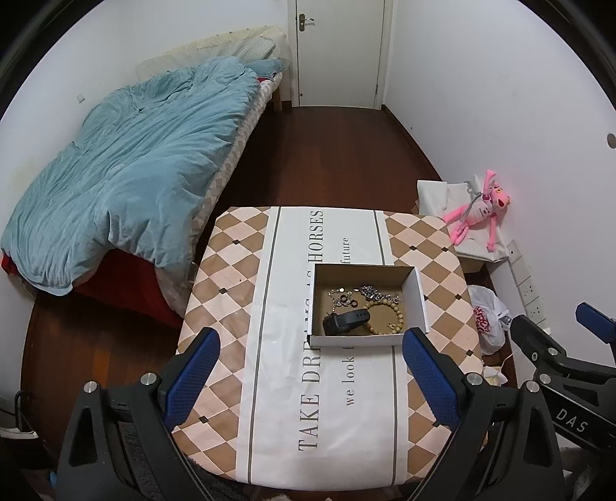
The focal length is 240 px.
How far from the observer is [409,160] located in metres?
1.497

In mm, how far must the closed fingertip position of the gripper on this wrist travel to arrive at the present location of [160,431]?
97

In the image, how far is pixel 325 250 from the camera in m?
0.481

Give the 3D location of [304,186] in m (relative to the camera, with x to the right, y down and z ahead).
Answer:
(-0.030, -0.431, 1.299)

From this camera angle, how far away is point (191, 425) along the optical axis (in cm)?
28.4

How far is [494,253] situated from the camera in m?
0.767

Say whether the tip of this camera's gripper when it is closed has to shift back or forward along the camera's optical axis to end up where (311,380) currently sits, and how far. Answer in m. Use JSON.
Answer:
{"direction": "forward", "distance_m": 0.210}

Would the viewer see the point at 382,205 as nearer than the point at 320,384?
No

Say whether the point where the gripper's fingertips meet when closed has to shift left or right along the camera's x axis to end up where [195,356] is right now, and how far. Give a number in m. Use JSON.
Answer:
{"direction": "left", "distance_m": 0.048}

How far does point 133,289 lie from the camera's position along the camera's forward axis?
53.0cm

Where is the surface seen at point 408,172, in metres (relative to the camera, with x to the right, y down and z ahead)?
(0.663, -0.597, 1.405)

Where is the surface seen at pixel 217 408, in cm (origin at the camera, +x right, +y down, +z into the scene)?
(-14.9, 23.6, 30.8)

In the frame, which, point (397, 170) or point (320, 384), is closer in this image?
point (320, 384)

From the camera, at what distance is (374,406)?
0.313 m

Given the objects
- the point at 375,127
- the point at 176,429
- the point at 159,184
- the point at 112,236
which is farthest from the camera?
the point at 375,127

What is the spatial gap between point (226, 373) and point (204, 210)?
0.435 meters

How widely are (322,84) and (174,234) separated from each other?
2236 millimetres

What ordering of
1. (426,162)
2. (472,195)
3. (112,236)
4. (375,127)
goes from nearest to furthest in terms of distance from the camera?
1. (112,236)
2. (472,195)
3. (426,162)
4. (375,127)

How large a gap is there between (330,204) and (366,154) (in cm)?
61.4

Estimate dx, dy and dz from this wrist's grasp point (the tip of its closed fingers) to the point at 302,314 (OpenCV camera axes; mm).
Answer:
(-13, 56, 275)

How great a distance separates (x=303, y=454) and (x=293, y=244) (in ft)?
1.293

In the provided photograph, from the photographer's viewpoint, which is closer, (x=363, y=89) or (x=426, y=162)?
(x=426, y=162)

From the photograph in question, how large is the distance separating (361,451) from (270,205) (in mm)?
1152

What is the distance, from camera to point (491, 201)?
718 mm

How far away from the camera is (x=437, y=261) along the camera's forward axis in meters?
0.464

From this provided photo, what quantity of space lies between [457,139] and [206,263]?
1325mm

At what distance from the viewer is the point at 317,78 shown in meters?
1.786
